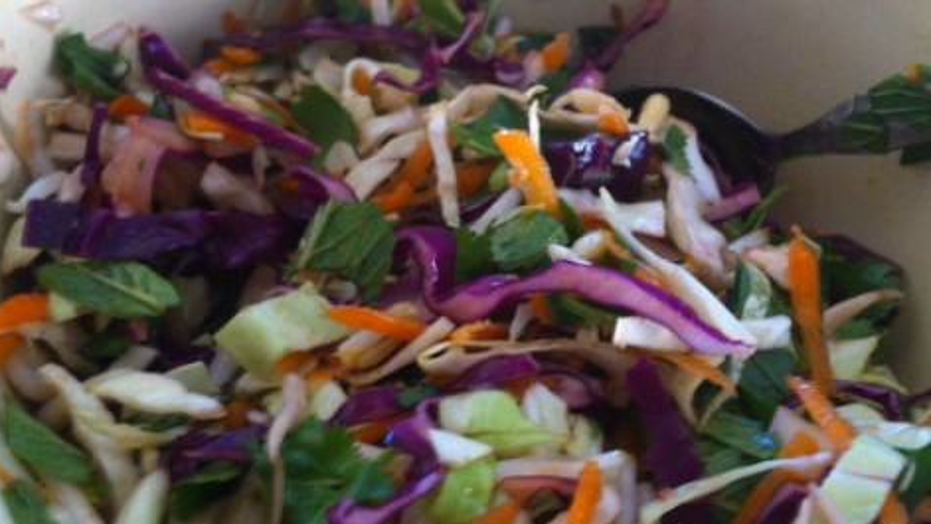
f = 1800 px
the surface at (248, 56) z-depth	16.7 inches.
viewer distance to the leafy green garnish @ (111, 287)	14.8 inches.
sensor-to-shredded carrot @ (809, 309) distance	15.6 inches.
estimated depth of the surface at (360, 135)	16.4 inches.
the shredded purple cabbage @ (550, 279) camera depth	14.5 inches.
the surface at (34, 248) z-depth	14.6 inches.
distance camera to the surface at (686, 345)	14.2 inches.
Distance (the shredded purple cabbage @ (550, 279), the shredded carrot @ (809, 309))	2.6 inches.
